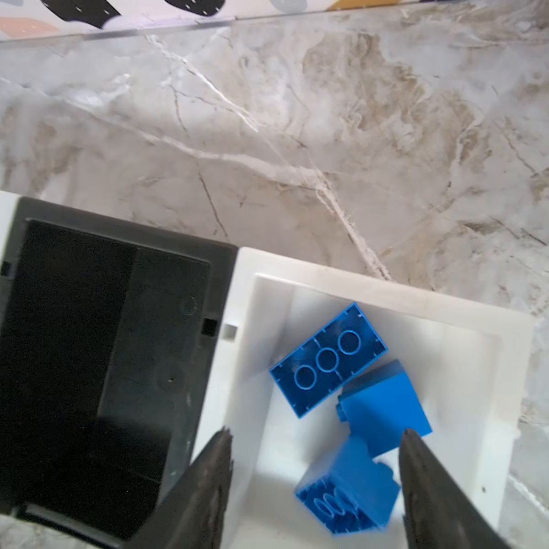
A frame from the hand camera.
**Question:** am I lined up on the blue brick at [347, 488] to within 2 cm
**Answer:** no

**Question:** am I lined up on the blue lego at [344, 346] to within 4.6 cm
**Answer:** yes

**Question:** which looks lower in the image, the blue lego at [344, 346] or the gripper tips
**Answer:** the gripper tips

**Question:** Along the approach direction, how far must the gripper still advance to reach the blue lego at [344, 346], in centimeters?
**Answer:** roughly 7.7 cm

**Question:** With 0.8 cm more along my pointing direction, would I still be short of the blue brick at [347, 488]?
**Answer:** yes

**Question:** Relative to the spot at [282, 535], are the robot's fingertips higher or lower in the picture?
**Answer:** higher

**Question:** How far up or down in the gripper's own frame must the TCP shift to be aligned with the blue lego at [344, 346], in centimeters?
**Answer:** 2.6 cm down

